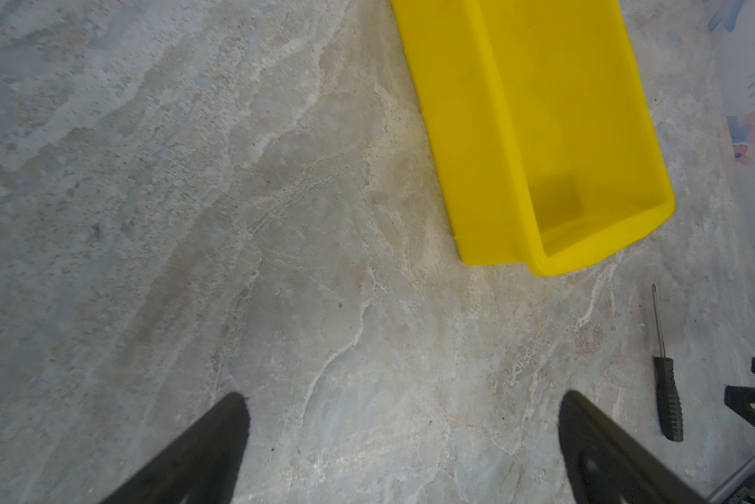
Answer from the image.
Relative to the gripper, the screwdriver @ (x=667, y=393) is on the right.
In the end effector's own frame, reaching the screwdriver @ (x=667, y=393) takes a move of 10.7 in to the right, 8.0 in down and 6.1 in forward.
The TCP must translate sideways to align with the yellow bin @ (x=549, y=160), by 5.4 in to the right.
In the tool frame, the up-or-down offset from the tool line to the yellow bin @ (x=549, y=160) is 0.2 in up.
